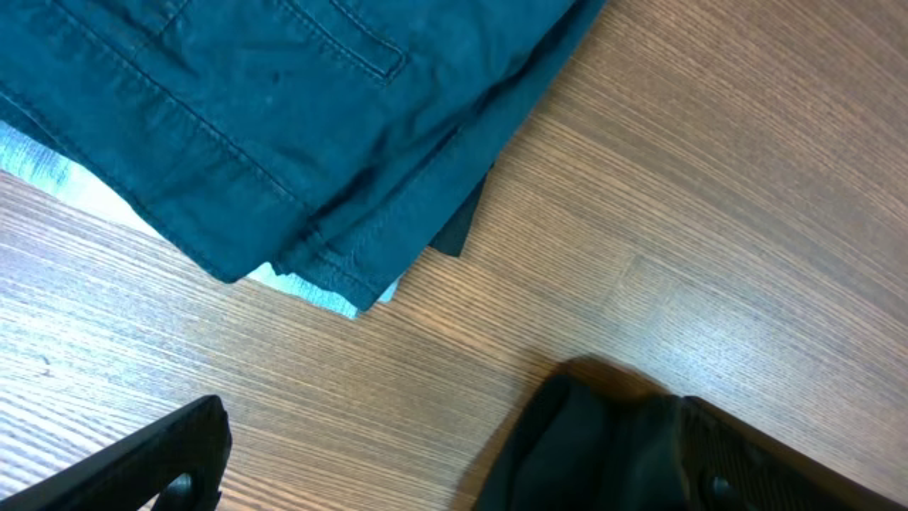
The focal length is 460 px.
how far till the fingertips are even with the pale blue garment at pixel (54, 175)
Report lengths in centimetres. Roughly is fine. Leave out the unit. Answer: 13
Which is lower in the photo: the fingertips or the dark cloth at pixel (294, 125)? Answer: the fingertips
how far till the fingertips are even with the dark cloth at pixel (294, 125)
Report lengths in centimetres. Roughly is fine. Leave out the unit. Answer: 9
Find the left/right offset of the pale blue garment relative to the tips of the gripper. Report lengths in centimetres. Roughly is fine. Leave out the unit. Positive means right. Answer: -18
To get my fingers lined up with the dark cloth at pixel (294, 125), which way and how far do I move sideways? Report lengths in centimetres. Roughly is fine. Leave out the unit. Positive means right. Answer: -6
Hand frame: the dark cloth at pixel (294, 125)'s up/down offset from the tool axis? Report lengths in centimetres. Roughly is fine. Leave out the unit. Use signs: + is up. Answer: 4
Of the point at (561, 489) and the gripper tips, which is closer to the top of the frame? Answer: the gripper tips
